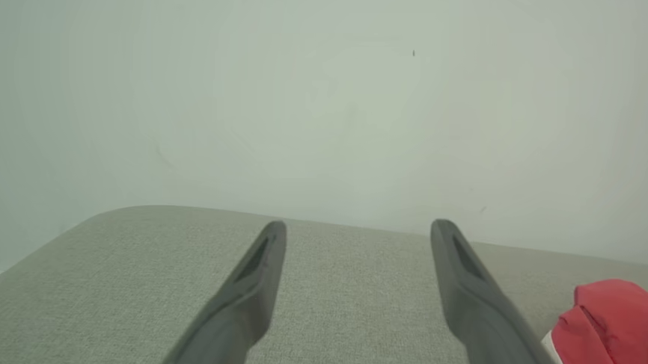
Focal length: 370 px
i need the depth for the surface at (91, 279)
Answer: Looks like 33.9cm.
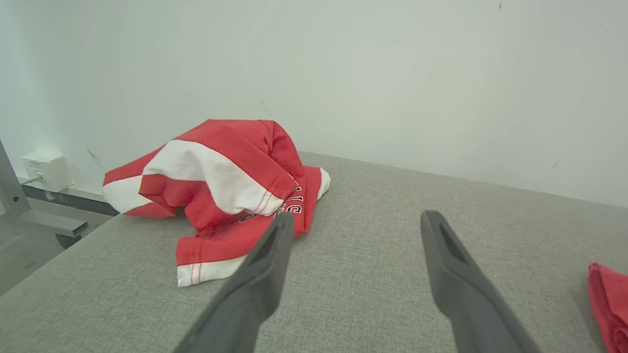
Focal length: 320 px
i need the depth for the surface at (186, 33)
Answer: Looks like 66.5cm.
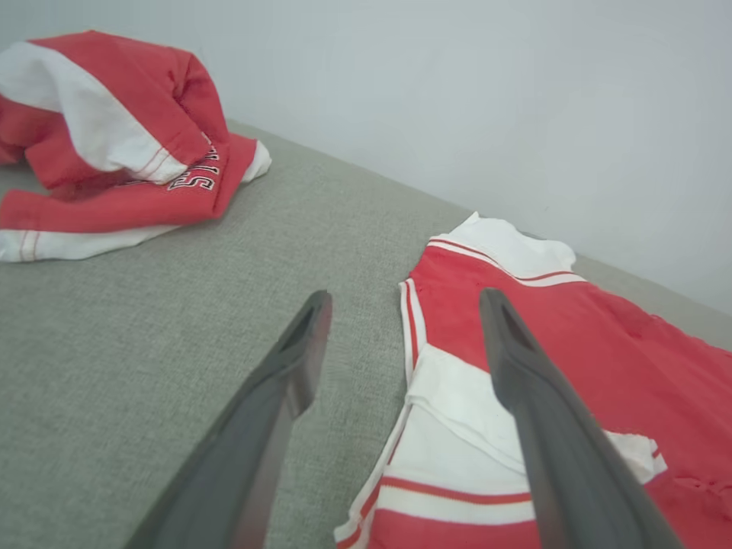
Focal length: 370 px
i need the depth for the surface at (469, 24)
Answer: Looks like 49.0cm.
